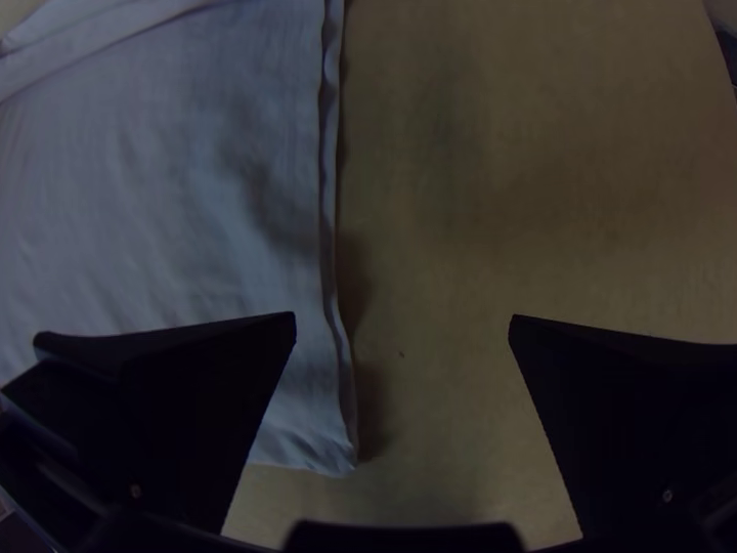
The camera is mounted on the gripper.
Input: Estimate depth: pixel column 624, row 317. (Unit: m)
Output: 0.162 meters.
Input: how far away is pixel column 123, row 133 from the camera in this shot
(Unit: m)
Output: 0.163 meters.
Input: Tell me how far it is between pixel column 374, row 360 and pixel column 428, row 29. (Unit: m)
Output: 0.176 meters.
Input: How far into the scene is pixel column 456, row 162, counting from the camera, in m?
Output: 0.159 meters.
